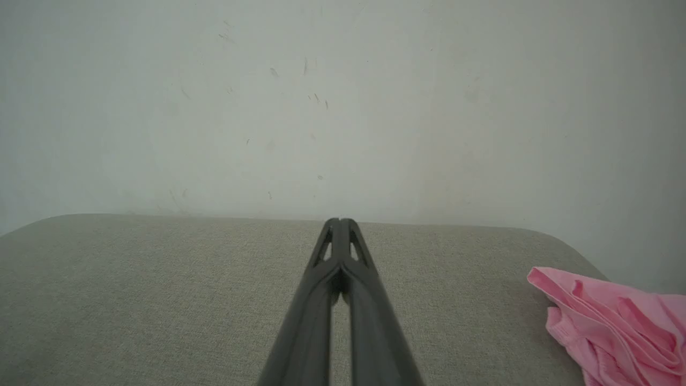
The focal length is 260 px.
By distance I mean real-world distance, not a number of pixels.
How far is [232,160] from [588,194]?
0.741 m

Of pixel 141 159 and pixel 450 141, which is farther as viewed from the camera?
pixel 141 159

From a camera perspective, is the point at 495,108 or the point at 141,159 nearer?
the point at 495,108

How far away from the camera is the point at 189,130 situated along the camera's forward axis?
565 millimetres

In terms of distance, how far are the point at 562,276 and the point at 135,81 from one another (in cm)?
75.6

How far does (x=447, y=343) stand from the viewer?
0.246 meters

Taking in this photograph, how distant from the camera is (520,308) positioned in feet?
0.913

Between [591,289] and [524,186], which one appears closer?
[591,289]

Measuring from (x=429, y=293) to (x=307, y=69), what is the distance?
1.375ft

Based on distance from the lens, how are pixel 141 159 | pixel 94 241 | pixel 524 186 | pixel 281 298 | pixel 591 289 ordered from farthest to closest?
pixel 141 159 > pixel 524 186 > pixel 94 241 > pixel 281 298 > pixel 591 289

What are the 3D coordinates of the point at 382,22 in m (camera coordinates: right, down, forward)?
(0.069, -0.288, 0.444)

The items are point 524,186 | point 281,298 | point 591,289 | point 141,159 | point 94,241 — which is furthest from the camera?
point 141,159

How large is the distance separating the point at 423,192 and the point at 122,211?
78.1cm

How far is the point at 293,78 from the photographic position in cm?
49.3

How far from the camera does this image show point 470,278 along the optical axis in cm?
32.3

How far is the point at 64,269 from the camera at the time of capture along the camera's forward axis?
35.9 centimetres

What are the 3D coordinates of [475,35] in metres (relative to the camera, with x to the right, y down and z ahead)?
(0.226, -0.265, 0.438)

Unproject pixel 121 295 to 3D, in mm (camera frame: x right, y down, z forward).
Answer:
(-265, 124, 309)

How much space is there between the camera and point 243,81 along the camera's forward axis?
1.654ft

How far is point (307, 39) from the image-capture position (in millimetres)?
464

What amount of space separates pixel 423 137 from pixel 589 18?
0.324 meters

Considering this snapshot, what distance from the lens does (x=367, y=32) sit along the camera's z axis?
452mm

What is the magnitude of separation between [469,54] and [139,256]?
0.619m
